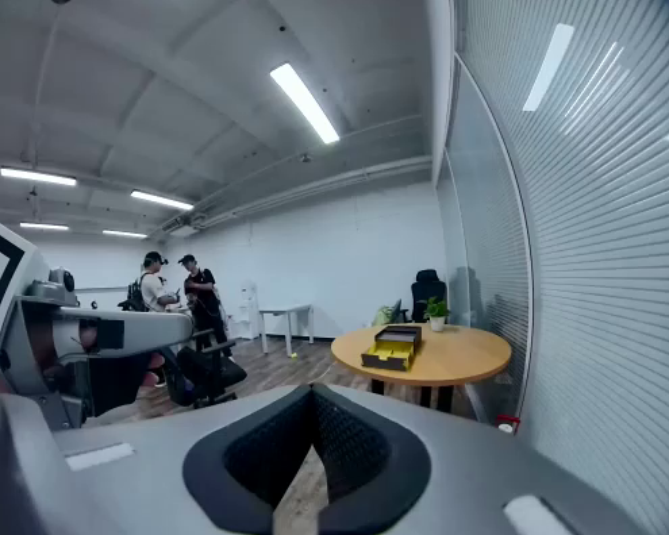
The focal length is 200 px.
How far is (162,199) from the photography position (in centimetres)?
293.5

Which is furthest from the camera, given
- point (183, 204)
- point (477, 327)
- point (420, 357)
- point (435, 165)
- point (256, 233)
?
point (256, 233)

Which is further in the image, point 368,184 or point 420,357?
point 368,184

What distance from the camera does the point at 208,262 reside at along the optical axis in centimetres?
490.3

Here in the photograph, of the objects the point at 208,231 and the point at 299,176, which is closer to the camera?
the point at 299,176

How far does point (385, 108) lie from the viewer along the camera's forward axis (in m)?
2.767

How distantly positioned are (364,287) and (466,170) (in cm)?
241.0

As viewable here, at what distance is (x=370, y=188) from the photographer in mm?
3550

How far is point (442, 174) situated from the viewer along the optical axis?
7.680 ft

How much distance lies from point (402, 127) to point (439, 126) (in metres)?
1.241

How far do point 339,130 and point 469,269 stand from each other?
9.339 feet

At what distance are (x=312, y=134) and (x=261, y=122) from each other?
0.922 m

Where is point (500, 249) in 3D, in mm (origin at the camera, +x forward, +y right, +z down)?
(1058, 995, -117)

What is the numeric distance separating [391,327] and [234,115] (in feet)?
11.228

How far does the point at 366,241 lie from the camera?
3529 millimetres

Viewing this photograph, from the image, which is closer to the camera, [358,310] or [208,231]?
[358,310]

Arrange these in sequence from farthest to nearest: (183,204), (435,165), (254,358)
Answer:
(183,204), (254,358), (435,165)

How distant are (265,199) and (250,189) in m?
1.093

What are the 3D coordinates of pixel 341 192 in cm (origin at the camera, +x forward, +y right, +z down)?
(373.9, 13.9, -140.9)

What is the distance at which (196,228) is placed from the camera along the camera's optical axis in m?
4.686

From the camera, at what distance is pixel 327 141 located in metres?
2.367

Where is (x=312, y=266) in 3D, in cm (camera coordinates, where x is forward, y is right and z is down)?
(386.8, -41.0, -1.4)

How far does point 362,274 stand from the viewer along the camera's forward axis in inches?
138.78
